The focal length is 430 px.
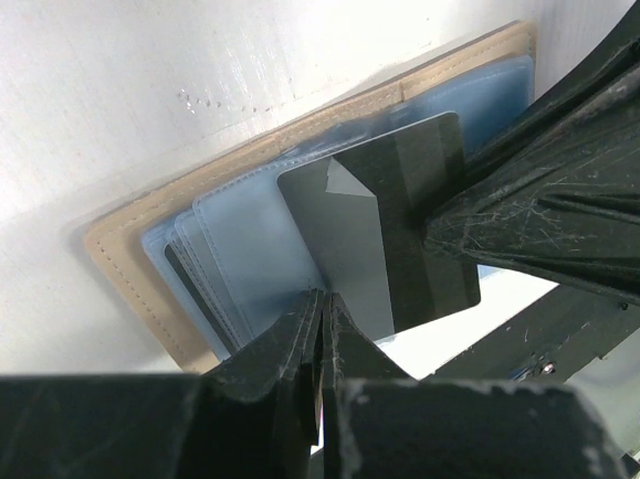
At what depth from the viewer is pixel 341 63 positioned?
0.418ft

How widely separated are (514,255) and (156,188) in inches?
4.14

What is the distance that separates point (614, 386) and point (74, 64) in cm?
50.5

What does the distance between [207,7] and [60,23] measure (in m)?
0.032

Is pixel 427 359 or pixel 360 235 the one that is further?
pixel 427 359

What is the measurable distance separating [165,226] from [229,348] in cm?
4.8

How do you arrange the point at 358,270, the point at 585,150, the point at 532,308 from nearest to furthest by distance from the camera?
1. the point at 585,150
2. the point at 358,270
3. the point at 532,308

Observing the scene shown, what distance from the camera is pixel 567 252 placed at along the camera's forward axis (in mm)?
123

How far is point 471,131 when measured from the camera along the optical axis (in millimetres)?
148

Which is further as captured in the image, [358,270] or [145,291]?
[358,270]

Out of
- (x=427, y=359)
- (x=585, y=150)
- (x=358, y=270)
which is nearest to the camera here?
(x=585, y=150)

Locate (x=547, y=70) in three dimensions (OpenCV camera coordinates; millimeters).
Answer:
(90, -67, 168)

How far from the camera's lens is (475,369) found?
25.8cm

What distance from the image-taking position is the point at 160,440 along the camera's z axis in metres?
0.031

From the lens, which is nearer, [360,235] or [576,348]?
[360,235]

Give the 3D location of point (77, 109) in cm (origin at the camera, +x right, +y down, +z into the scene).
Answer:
(-5.6, -3.0, 10.3)

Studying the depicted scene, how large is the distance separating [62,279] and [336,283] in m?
0.083

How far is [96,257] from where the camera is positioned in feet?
0.391

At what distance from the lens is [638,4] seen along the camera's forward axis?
12.4cm

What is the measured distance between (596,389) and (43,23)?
472mm

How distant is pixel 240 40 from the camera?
0.367 ft

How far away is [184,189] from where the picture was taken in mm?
121

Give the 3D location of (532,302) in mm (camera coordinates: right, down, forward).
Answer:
(128, 38, 253)
